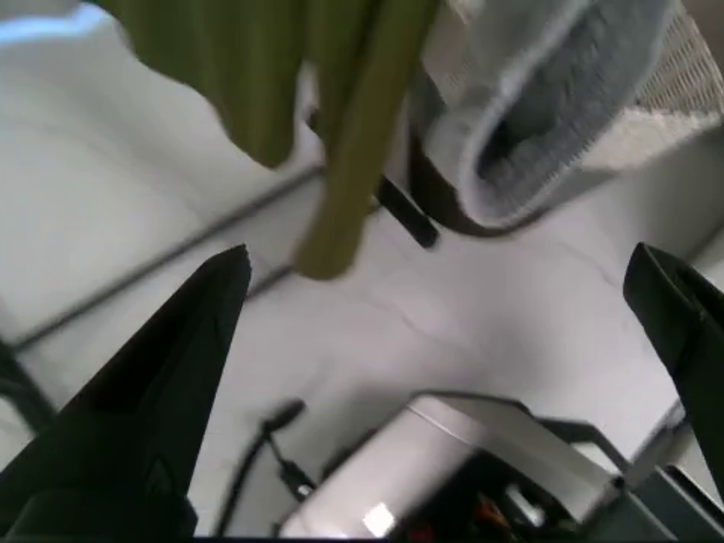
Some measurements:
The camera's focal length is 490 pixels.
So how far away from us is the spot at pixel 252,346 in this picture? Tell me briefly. 87.2 cm, roughly.
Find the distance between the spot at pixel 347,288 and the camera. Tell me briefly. It's roughly 94.8 cm from the lens.
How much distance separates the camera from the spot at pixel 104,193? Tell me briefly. I'd say 93.5 cm.
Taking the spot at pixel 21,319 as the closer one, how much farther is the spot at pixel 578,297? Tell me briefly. Around 22.0 cm deeper.
